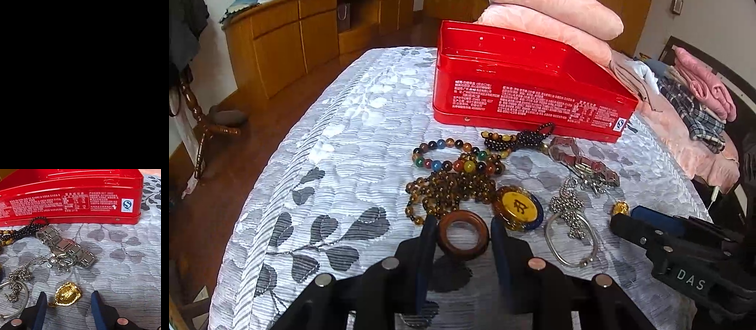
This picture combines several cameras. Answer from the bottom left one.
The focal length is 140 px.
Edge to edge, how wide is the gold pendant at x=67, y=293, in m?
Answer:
Around 0.019 m
